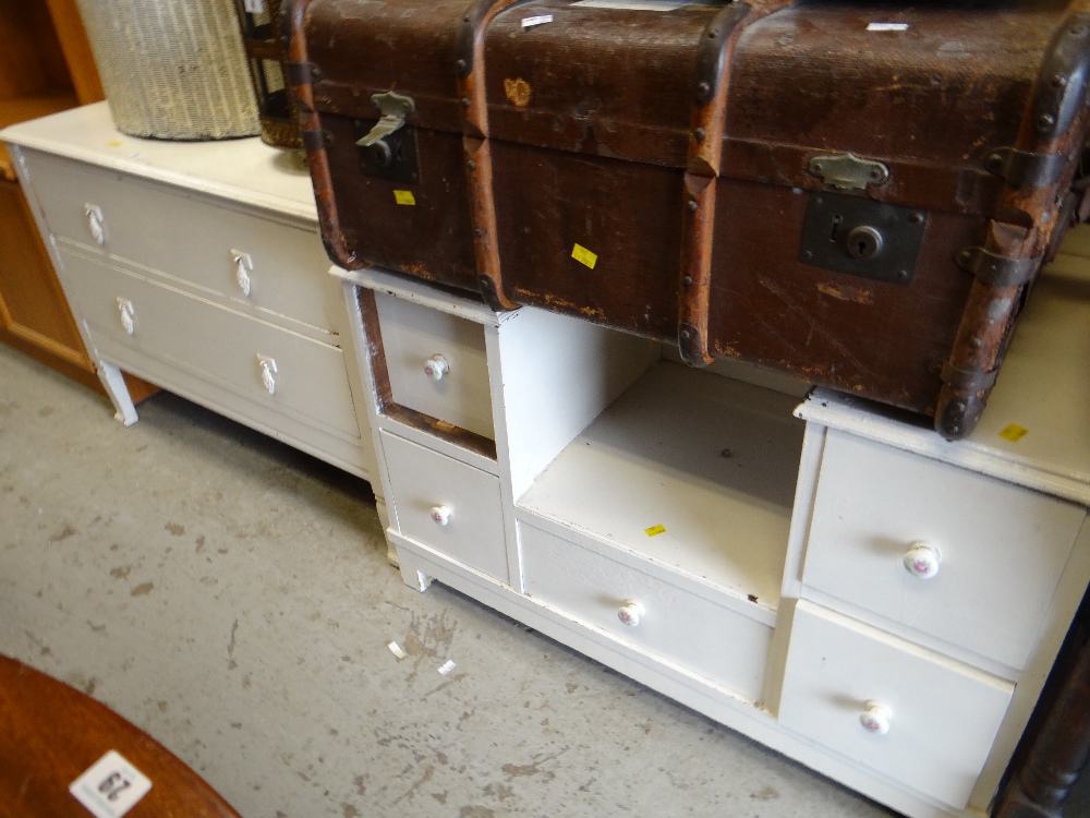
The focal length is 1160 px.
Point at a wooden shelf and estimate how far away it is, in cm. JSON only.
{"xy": [685, 479], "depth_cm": 159.8}
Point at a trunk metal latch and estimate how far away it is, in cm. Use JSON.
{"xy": [390, 140], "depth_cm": 132.9}
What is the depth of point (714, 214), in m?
1.170
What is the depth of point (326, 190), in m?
1.429
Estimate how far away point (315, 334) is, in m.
1.722
